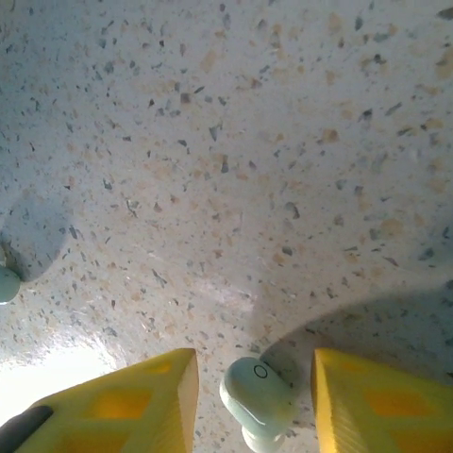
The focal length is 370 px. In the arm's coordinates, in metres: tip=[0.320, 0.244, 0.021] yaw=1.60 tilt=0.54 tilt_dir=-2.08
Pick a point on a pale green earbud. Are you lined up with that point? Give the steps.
Pale green earbud: at (261, 405)
Going straight down, the gripper lands at: (268, 351)
Error right in the image ≈ 0.002 m
Error up in the image ≈ -0.010 m
Image right, in the arm's axes = (cos(yaw), sin(yaw)) = (cos(1.60), sin(1.60)) = (-0.029, 1.000)
Image up, in the arm's axes = (-sin(yaw), cos(yaw)) = (-1.000, -0.029)
Move = error right × image right + error up × image up = 0.002 × (-0.029, 1.000) + (-0.010) × (-1.000, -0.029) = (0.010, 0.002) m
Goal = tip + move = (0.320, 0.244) + (0.010, 0.002) = (0.330, 0.246) m
Distance to move = √(0.010² + 0.002²) = 0.010 m
Lined up (within 0.02 m)? 0.010 < 0.02, so yes
